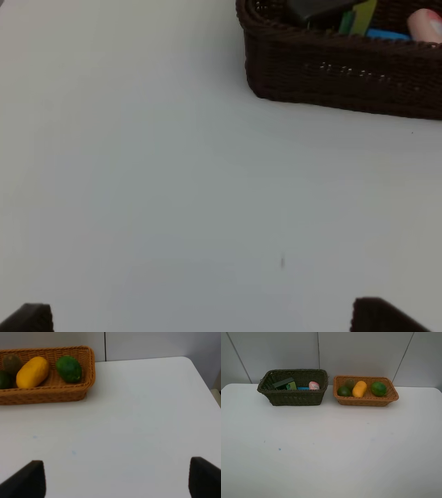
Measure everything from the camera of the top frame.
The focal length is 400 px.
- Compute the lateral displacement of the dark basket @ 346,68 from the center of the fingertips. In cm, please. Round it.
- Right 15 cm.
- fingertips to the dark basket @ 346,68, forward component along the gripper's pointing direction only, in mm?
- 288 mm.
